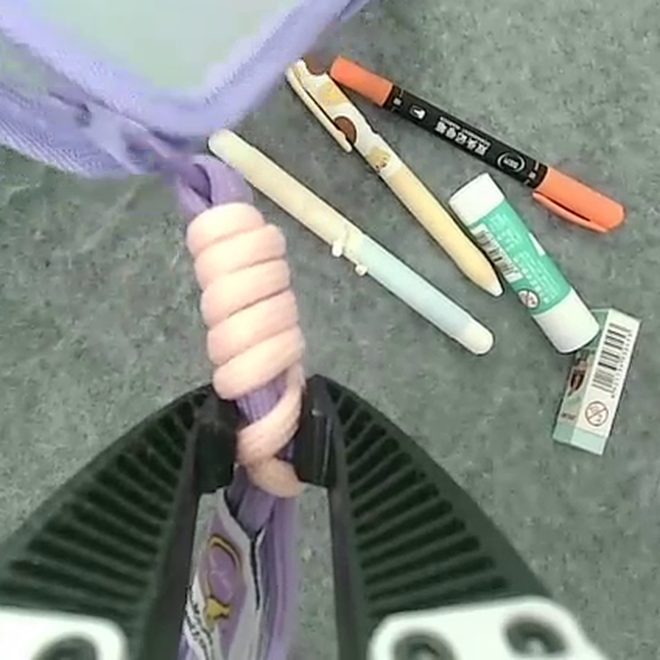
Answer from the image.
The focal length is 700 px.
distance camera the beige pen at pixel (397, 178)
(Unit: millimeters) About 284 millimeters.
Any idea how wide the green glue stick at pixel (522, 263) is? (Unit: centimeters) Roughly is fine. That'd be about 2 centimeters.
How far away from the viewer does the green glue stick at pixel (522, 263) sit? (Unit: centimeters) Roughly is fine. Its depth is about 28 centimeters.
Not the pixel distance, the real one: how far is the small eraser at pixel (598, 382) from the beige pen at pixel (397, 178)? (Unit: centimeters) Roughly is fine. Just about 12 centimeters.
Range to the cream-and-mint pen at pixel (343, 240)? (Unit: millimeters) It's 276 millimeters away.
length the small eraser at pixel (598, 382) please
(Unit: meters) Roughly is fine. Probably 0.06 meters.
